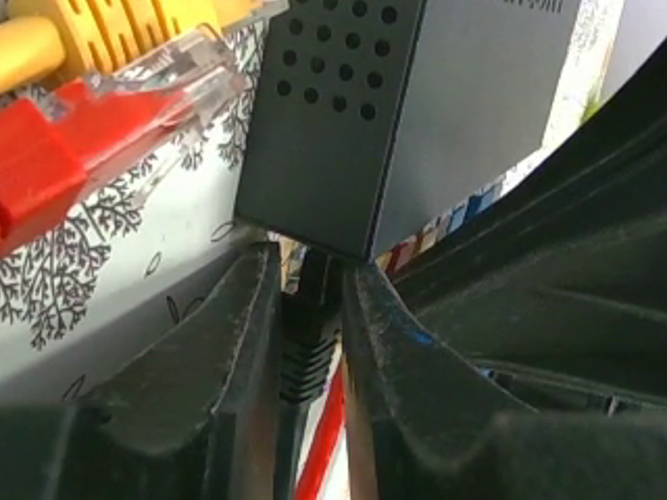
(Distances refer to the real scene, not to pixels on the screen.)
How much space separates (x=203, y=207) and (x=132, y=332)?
22 mm

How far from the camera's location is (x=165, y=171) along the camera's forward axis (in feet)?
0.38

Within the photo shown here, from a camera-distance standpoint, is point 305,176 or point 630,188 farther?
point 630,188

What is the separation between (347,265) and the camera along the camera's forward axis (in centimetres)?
13.2

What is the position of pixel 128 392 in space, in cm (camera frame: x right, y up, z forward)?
(-2.0, -1.4, 8.2)

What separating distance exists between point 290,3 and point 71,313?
0.06 m

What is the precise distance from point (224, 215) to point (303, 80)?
1.04 inches

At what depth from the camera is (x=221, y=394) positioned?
82mm

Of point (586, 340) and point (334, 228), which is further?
point (586, 340)

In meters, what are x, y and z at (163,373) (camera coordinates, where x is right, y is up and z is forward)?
(-0.018, -0.013, 0.088)

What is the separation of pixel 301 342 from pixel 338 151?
40 millimetres

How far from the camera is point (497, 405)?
0.08 metres

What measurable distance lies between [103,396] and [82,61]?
33mm

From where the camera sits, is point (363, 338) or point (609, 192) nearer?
point (363, 338)

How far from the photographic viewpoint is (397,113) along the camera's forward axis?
12.5 centimetres

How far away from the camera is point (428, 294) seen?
164mm

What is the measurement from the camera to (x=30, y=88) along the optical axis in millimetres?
77

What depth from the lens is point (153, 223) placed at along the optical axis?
11.7 cm

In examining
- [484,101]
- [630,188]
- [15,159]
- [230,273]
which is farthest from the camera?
[484,101]

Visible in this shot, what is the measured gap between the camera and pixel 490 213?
16.7 cm

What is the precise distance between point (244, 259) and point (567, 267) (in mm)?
67

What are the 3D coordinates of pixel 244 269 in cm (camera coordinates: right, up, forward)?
(-1.4, -0.3, 12.9)

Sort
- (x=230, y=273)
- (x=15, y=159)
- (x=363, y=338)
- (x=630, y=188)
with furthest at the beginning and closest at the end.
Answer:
1. (x=630, y=188)
2. (x=230, y=273)
3. (x=363, y=338)
4. (x=15, y=159)
